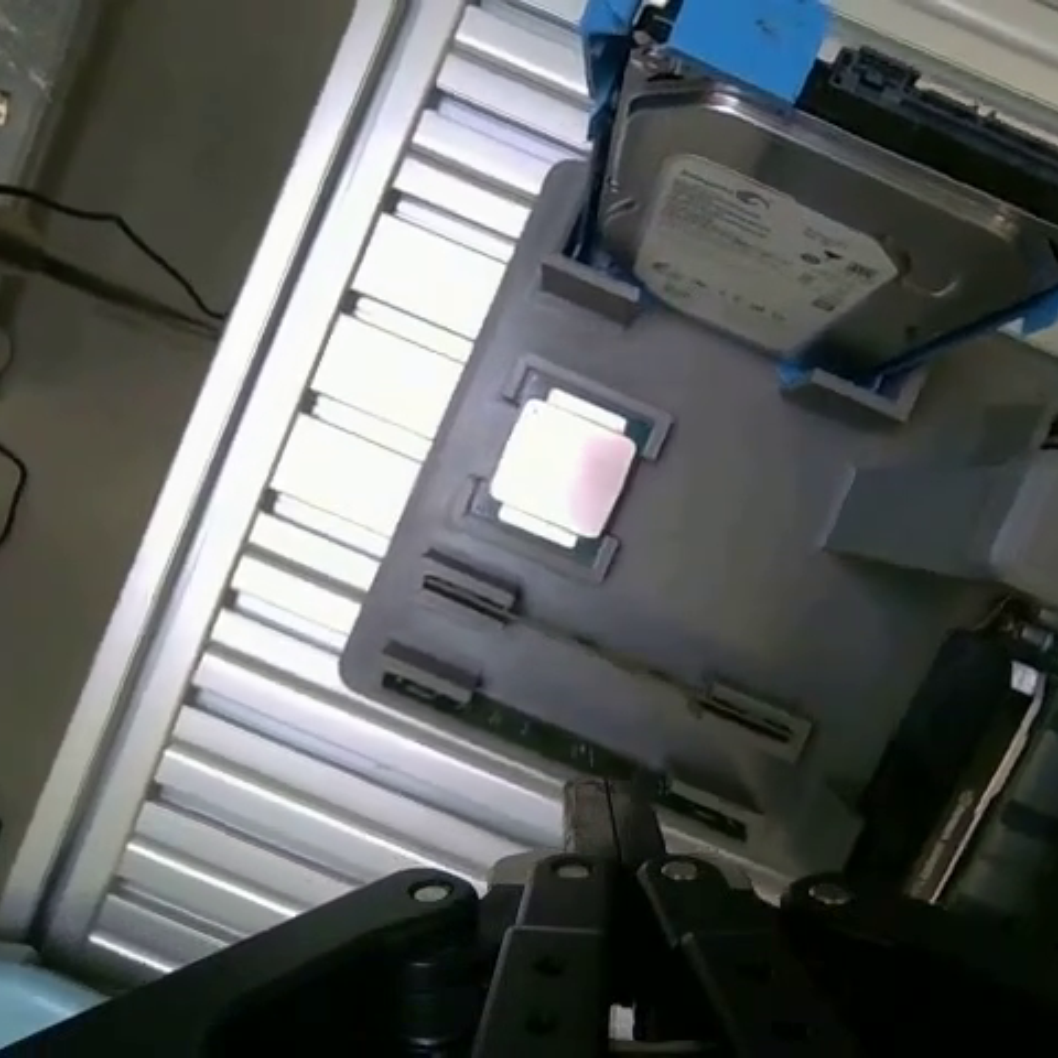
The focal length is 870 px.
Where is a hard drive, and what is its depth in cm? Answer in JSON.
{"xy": [843, 230], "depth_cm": 19.1}
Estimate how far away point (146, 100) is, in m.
1.15
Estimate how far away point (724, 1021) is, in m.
0.07
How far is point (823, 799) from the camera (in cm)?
30.8
